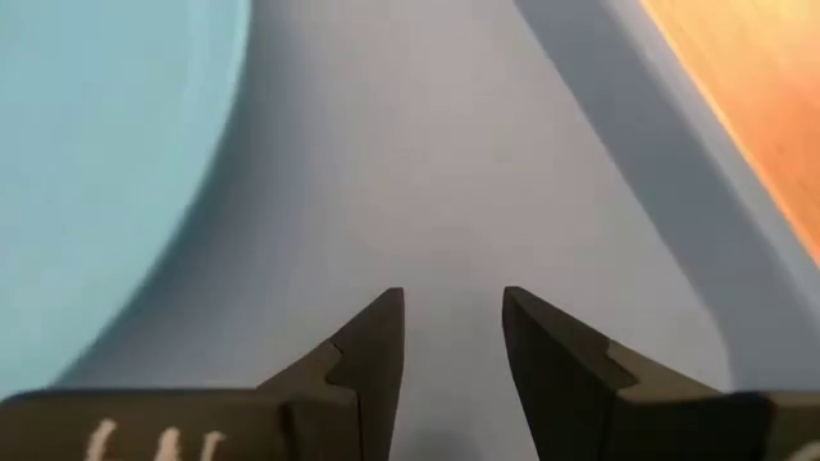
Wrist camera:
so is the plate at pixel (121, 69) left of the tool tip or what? yep
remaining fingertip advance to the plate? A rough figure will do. Close to 4 cm.
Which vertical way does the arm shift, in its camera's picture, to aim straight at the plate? Up, toward the plate.
